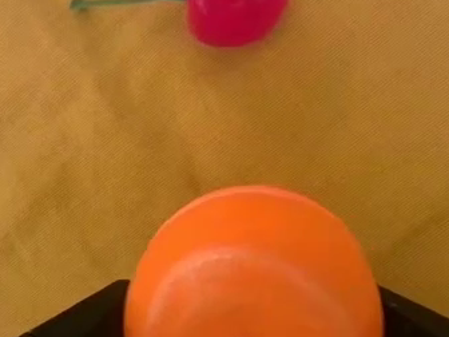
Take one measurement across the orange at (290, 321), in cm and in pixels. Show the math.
Real size ≈ 4.9 cm
Edge pixels: (126, 321), (381, 321)
Size in pixels = 381 - 126 = 255 px
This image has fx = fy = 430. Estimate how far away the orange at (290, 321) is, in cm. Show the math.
Distance = focal length * real size / size in pixels = 430 * 4.9 / 255 = 8.3 cm
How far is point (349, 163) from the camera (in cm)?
11.1
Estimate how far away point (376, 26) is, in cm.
10.8
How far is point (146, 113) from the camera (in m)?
0.11
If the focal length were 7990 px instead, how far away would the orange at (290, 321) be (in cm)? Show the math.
Distance = focal length * real size / size in pixels = 7990 * 4.9 / 255 = 153.5 cm
